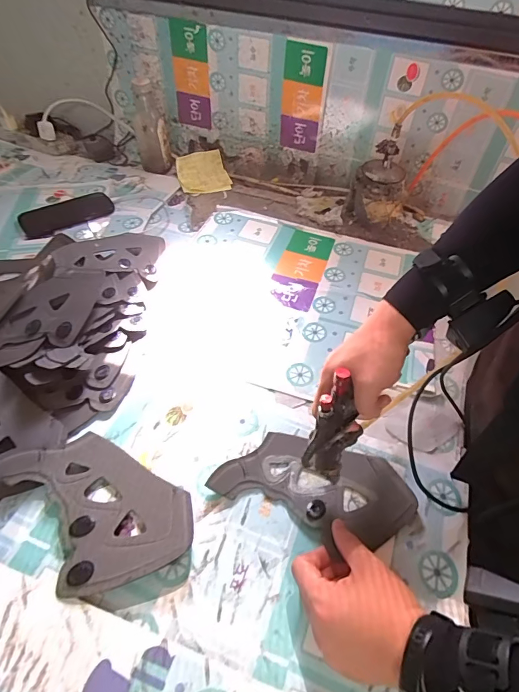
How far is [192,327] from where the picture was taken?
2.130 ft

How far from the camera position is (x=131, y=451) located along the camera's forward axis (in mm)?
534

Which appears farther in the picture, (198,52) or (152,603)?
(198,52)

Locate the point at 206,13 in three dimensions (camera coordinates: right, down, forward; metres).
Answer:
(-0.111, -0.690, 0.743)

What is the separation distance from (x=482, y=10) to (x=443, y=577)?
2.779 ft

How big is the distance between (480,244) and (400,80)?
1.735 ft

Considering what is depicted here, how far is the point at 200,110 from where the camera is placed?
2.951ft

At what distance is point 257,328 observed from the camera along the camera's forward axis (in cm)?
65.4

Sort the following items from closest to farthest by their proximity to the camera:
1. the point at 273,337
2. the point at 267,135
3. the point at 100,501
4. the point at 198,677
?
the point at 198,677 → the point at 100,501 → the point at 273,337 → the point at 267,135

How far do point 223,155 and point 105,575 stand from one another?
2.838ft

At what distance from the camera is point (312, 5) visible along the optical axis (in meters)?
0.656

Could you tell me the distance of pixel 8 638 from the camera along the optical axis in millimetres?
429

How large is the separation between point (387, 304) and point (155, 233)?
556 millimetres

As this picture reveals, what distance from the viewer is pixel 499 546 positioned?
444 mm

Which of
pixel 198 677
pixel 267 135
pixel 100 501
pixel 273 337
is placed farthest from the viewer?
pixel 267 135

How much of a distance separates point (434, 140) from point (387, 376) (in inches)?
25.12

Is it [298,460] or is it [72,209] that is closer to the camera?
[298,460]

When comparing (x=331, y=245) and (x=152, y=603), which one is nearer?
(x=152, y=603)

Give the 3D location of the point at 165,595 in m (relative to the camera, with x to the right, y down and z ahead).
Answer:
(-0.087, 0.235, 0.446)

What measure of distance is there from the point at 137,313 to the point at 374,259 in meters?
0.445

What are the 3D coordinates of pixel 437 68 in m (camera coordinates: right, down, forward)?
(0.335, -0.528, 0.654)

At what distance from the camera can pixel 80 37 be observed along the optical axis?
0.898m

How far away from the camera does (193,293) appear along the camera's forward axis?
27.51 inches
